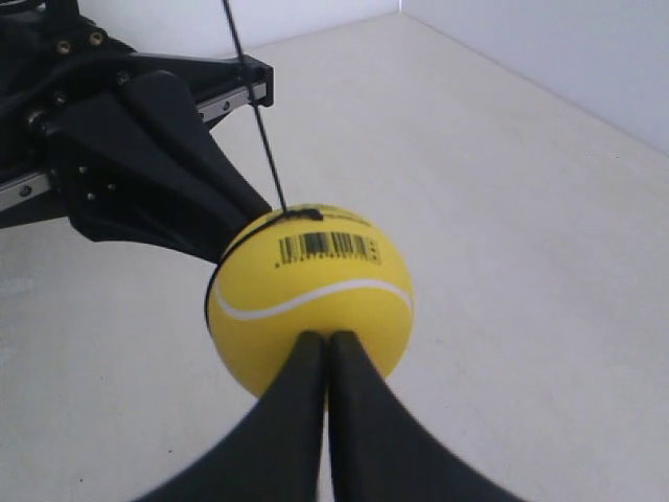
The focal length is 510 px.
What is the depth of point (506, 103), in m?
0.599
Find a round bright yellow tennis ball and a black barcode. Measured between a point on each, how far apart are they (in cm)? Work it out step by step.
Round bright yellow tennis ball: at (326, 276), depth ≈ 11.7 cm
Black barcode: at (319, 245), depth ≈ 12.1 cm
Difference across the image ≈ 0.7 cm
Depth difference = 12.1 - 11.7 = 0.4 cm
Distance = √(difference across the image² + depth difference²) = √(0.7² + 0.4²) = 0.8 cm
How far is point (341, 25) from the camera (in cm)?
81.3
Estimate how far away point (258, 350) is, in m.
0.118
